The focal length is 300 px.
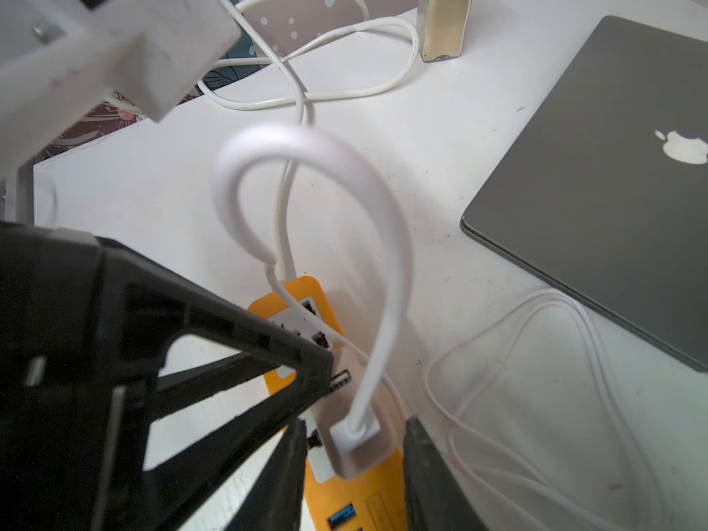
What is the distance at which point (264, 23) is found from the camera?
1.101 feet

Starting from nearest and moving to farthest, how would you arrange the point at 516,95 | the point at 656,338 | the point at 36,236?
the point at 36,236, the point at 656,338, the point at 516,95

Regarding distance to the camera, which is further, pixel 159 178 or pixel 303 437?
pixel 159 178

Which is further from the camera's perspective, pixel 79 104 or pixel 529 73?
pixel 529 73

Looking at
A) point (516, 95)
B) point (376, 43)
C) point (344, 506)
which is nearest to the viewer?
point (344, 506)

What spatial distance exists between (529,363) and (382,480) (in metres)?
0.112

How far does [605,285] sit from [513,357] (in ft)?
0.244

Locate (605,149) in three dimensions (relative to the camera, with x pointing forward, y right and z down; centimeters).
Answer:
(23.8, 19.9, -8.6)

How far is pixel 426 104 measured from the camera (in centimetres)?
28.8

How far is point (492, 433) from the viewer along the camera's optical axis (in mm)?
170

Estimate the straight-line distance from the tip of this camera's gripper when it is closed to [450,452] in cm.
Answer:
10.1

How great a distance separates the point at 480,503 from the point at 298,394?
122mm

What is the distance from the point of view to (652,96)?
0.261 meters

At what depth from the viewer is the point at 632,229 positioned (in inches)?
8.15

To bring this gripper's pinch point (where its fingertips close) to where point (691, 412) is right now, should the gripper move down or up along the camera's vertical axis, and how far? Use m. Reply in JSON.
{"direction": "down", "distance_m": 0.026}

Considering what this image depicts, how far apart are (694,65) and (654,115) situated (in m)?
0.086

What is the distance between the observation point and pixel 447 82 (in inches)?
11.85

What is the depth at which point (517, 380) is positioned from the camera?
181mm

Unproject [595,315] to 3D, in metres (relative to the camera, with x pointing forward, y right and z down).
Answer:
(0.194, 0.155, 0.030)

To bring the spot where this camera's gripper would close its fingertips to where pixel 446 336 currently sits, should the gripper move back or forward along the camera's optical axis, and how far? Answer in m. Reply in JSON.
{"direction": "forward", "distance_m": 0.098}

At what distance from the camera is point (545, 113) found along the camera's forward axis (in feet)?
0.856

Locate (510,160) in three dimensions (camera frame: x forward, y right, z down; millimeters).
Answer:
(240, 125, -79)

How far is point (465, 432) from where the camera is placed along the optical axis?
17.1 centimetres

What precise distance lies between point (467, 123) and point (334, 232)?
16.0 centimetres

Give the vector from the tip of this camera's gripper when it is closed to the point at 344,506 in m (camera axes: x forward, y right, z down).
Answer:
(0.039, -0.004, 0.051)

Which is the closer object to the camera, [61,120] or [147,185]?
[61,120]
